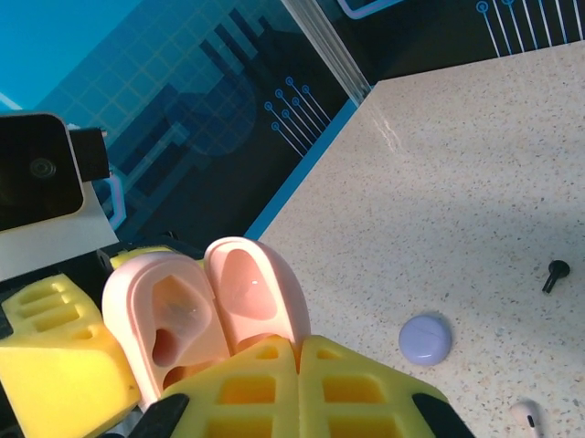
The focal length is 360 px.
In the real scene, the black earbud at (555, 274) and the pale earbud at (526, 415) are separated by 12.2 centimeters, point to point.
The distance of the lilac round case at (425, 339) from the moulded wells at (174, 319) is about 31.0 centimeters.
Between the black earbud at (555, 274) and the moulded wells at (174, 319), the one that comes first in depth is the moulded wells.
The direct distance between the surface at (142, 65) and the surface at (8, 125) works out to 56.0 centimeters.
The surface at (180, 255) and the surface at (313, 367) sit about 4.1 centimeters from each other.
